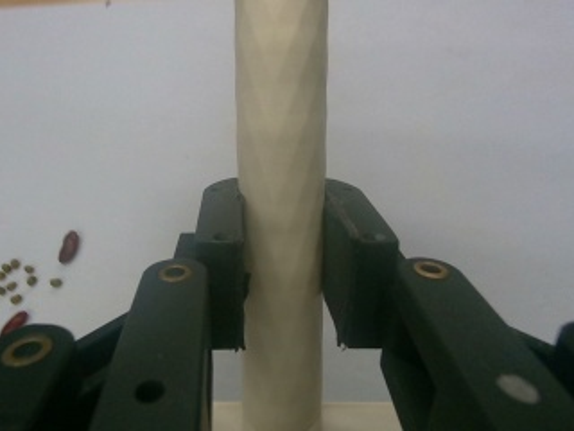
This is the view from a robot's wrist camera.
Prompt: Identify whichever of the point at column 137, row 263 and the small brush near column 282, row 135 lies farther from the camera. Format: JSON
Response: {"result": "point at column 137, row 263"}

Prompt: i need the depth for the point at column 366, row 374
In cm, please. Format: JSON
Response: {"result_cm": 16.1}

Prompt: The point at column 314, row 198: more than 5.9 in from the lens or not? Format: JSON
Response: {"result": false}

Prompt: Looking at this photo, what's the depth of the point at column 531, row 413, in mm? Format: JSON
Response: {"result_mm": 48}

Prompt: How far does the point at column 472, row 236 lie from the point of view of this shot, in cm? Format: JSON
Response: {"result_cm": 18.5}

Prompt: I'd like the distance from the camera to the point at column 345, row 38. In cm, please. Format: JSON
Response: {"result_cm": 26.2}

